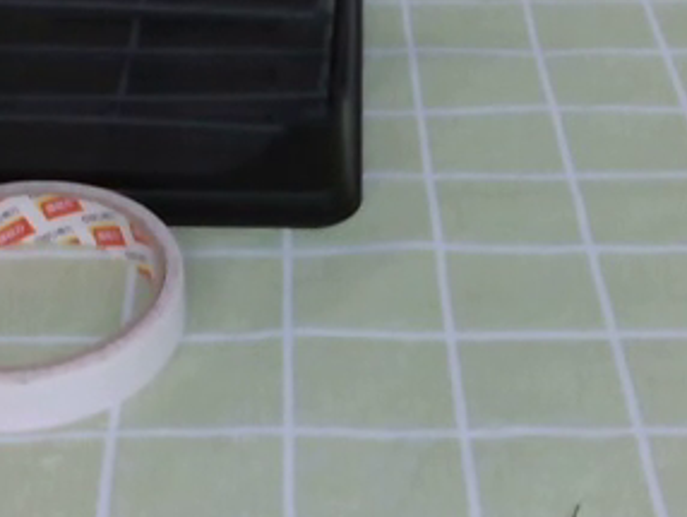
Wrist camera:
How far from point (587, 402) is point (239, 188)? Use centimeters. Digits only. Answer: 12.3
How far from point (303, 482) is point (332, 152)? Use centimeters. Digits only. Answer: 11.9
What's the 3D distance point (460, 474) to point (15, 282)? Use centimeters. Digits only. Answer: 14.3
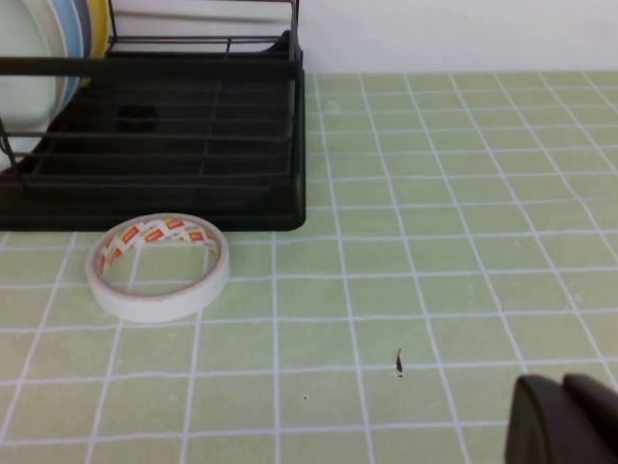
How far from the tape roll located at (159, 267) is point (229, 243)? Use centimeters. Digits only. Answer: 4.9
How far from point (477, 302) is point (459, 293)? Use centimeters. Digits only. Answer: 1.3
What's the 3D distance point (546, 430) to point (320, 293)? Use centimeters. Digits only. Answer: 29.8
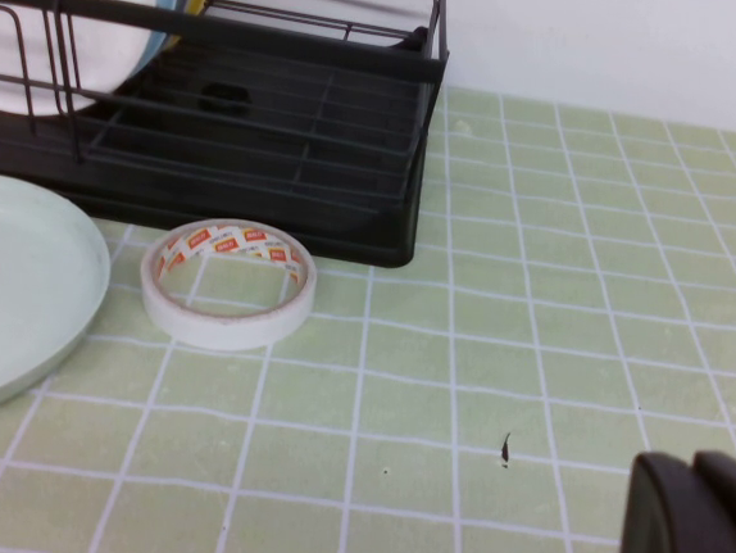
How far from point (469, 137) is the rack located at (291, 104)? Use centimeters. Digits only. Answer: 13.3
How far from point (192, 128) is point (395, 311)? Use centimeters. Digits only. Answer: 18.5
What's the 3D distance point (8, 409) to point (552, 45)? Use centimeters. Digits only. Answer: 48.7
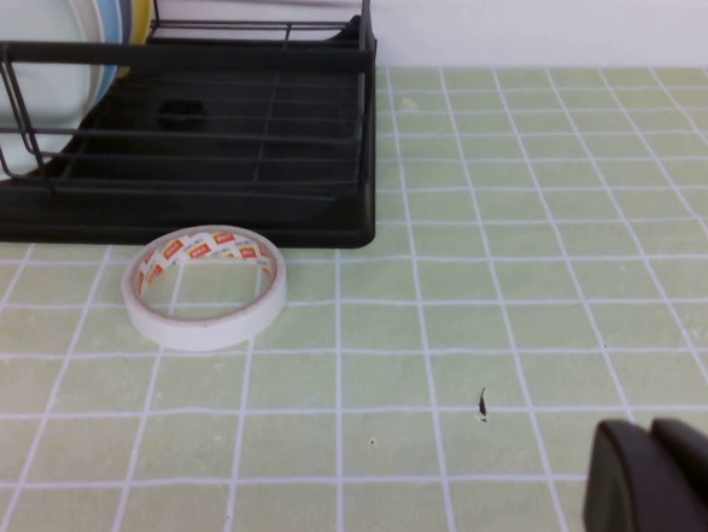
How far from the tape roll located at (206, 288) is point (247, 263)? Use centimeters. Digits only. Answer: 3.0
How far from point (150, 75) is point (361, 267)? Use centimeters. Digits only. Answer: 26.8
What's the 3D distance point (544, 157) to point (89, 465)? Use centimeters. Digits only. Answer: 36.3
